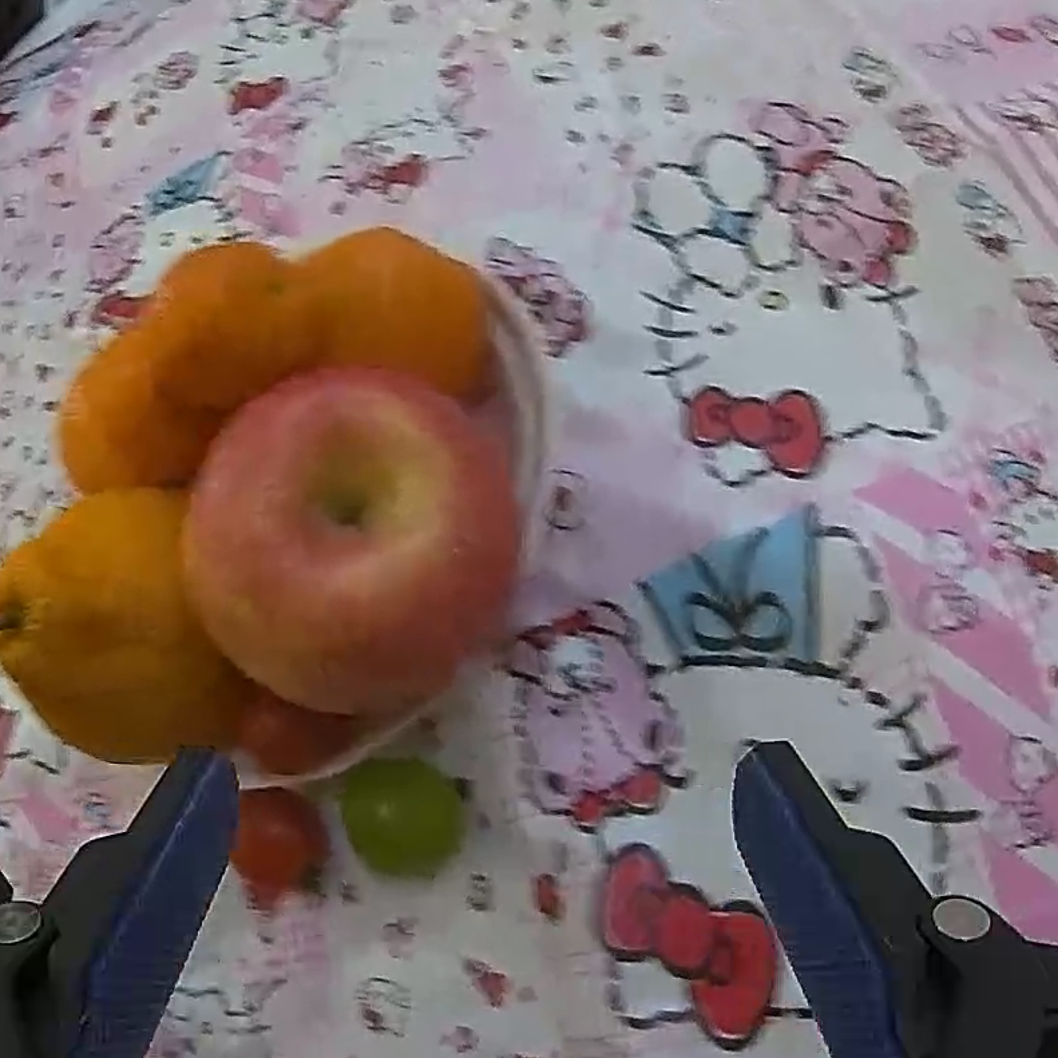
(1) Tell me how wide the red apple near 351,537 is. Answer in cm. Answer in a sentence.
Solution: Width-wise, the red apple near 351,537 comes in at 7.7 cm.
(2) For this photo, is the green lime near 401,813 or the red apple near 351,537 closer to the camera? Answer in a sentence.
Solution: Comparing how far the green lime near 401,813 and the red apple near 351,537 are from the camera, the nearer is the red apple.
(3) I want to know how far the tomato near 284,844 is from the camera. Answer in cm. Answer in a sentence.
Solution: In this image, the depth of the tomato near 284,844 is roughly 22.5 cm.
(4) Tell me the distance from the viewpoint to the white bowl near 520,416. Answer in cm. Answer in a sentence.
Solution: The range from the camera to the white bowl near 520,416 is 24.2 cm.
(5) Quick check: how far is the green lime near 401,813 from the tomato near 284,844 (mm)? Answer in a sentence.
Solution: The distance separating the green lime near 401,813 and the tomato near 284,844 is roughly 42 mm.
